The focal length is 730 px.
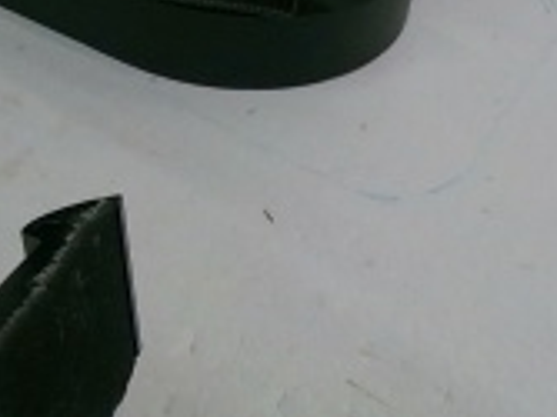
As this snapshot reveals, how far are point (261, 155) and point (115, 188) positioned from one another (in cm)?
4.9

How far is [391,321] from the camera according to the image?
0.667 feet

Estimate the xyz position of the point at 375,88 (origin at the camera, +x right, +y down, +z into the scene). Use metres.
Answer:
(0.037, -0.045, 0.279)

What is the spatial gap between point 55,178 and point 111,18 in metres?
0.066

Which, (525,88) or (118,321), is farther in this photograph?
(525,88)

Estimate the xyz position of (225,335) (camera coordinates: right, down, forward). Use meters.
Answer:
(-0.014, 0.034, 0.195)

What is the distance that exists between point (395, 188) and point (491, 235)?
3.5 centimetres

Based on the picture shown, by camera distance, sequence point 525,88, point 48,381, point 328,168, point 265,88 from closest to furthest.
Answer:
point 48,381, point 328,168, point 265,88, point 525,88

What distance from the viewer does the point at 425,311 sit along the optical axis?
0.207m

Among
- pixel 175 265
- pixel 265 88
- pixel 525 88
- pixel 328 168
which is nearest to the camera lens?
pixel 175 265

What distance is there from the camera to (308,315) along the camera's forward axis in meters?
0.202

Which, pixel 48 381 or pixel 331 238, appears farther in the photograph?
pixel 331 238

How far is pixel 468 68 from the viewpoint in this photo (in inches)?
11.62

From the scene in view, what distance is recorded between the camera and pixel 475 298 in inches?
8.35

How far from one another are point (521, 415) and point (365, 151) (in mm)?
106

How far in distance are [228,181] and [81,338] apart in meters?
0.148

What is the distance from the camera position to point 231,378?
186 mm

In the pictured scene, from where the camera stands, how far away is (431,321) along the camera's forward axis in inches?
8.06

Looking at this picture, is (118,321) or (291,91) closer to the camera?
(118,321)

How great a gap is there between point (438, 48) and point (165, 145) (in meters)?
0.127

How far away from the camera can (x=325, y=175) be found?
24.3 centimetres

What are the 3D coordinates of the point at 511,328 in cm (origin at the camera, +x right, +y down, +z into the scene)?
(6.8, 3.5, 20.6)

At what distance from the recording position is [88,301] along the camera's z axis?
3.68 inches
